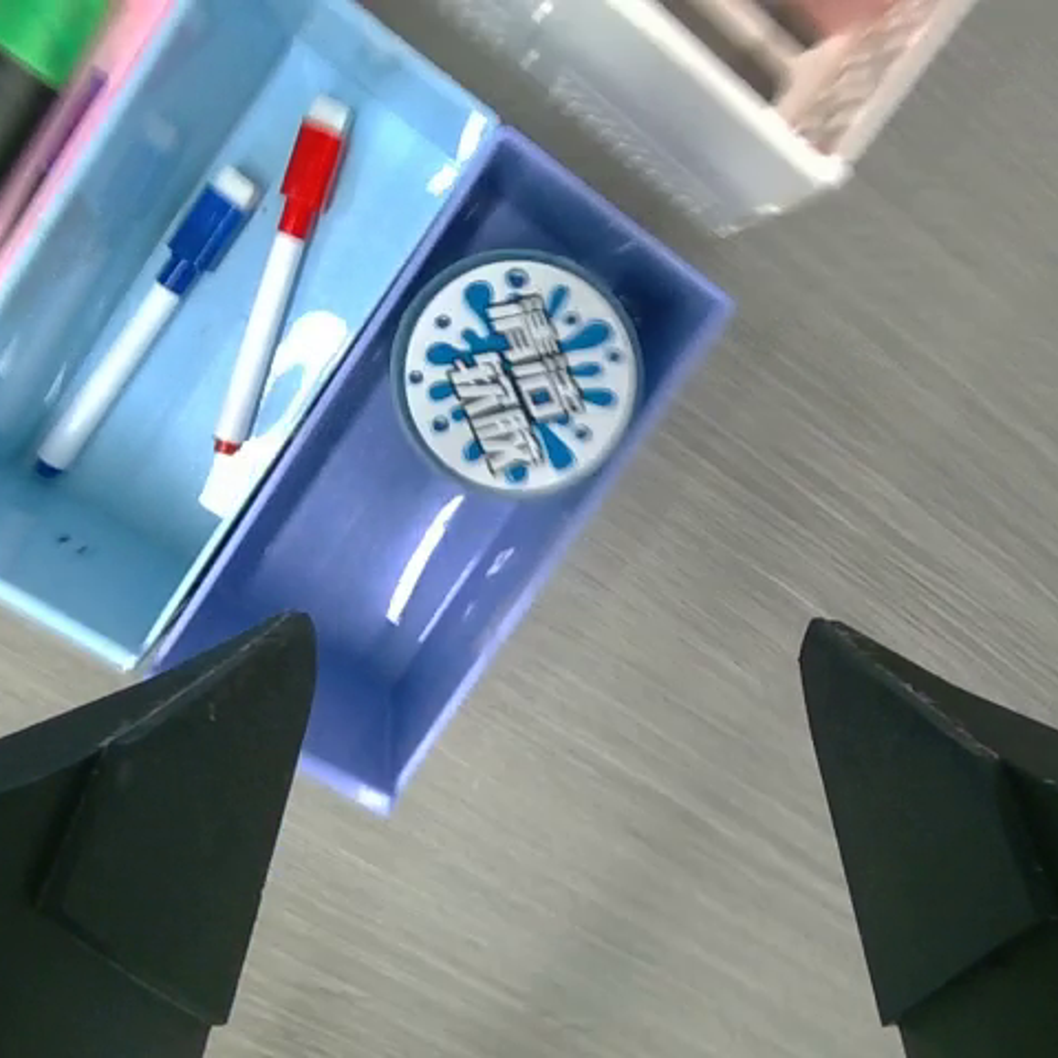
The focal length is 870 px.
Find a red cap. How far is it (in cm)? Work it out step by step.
Pixel: (314, 159)
Edges: (292, 234), (332, 99)
Apparent size = √((332 - 292)² + (234 - 99)²) = 141 px
Real size ≈ 4.1 cm
Distance = focal length · real size / apparent size = 870 · 4.1 / 141 = 25.3 cm
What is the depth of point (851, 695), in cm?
12.3
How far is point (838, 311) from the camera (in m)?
0.301
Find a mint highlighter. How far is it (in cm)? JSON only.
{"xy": [20, 54], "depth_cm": 23.7}
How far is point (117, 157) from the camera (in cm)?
21.2
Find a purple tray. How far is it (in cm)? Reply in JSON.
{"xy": [417, 567], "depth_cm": 29.6}
